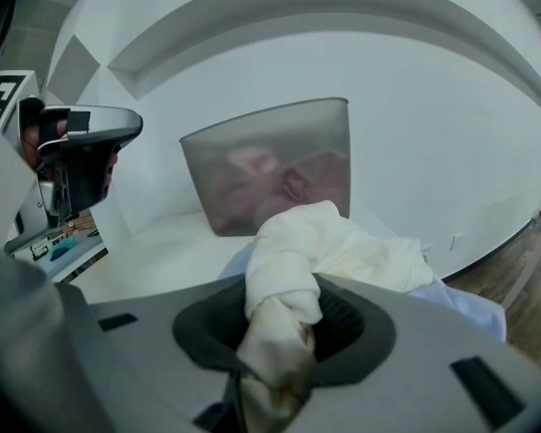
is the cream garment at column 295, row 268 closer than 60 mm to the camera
no
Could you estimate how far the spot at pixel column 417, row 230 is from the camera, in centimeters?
50.3 cm
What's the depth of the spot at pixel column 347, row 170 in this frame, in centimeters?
24.7 cm
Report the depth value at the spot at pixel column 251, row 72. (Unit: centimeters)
37.0 cm
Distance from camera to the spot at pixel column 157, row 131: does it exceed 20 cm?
yes
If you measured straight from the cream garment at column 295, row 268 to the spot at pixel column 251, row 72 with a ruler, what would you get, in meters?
0.578 m
